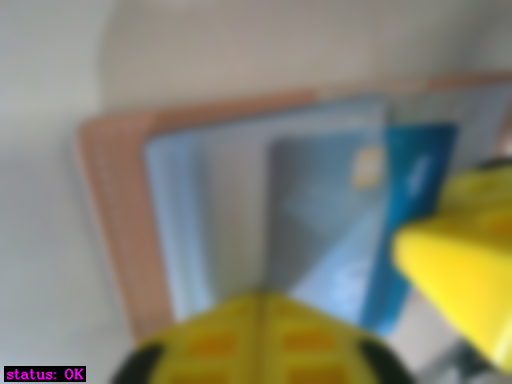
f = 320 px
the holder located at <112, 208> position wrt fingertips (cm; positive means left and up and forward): +3.3, +3.9, -1.0
